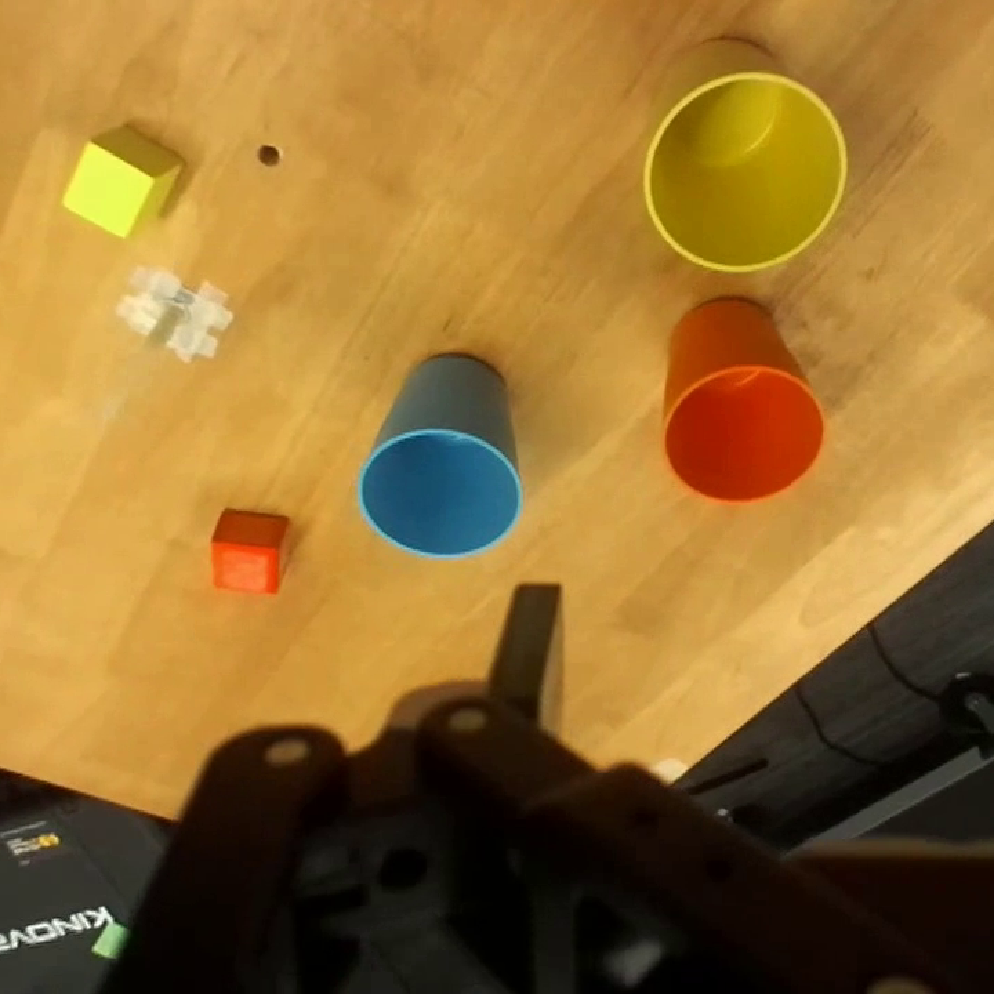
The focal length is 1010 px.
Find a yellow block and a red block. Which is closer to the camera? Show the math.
Yellow block: at (122, 180), depth ≈ 42.8 cm
Red block: at (247, 548), depth ≈ 56.4 cm
Compare the depths: 42.8 < 56.4
Closer to the camera: yellow block
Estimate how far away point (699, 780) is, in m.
1.907
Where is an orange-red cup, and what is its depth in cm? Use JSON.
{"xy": [743, 431], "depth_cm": 51.1}
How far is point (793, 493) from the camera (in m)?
0.595
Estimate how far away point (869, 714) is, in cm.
180.9
